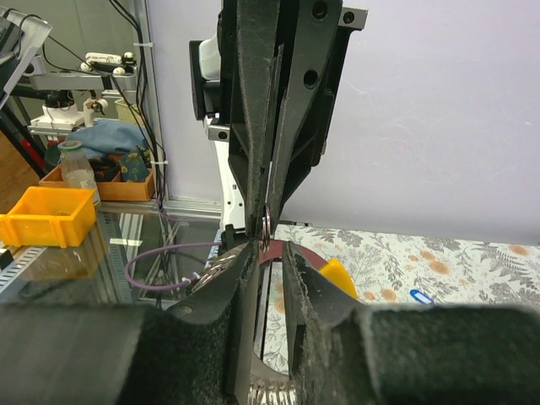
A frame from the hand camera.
is the spot at pixel (116,282) further away than 11 in from cam Yes.
Work out how far the spot at pixel (175,262) is from the spot at pixel (185,234). Give it in inches. Number only. 3.9
What's the z-distance of the spot at pixel (185,234) from the camera (inches)? Number only. 29.8
